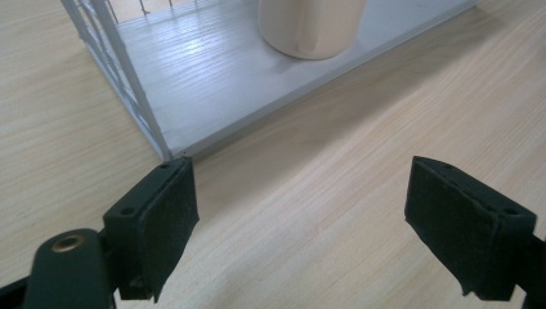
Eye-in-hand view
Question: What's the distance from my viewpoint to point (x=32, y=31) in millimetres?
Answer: The distance between the camera and point (x=32, y=31) comes out to 251 millimetres.

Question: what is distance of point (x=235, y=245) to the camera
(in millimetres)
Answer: Point (x=235, y=245) sits 159 millimetres from the camera.

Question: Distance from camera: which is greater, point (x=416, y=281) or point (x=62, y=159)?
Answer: Of point (x=416, y=281) and point (x=62, y=159), the more distant from the viewpoint is point (x=62, y=159).

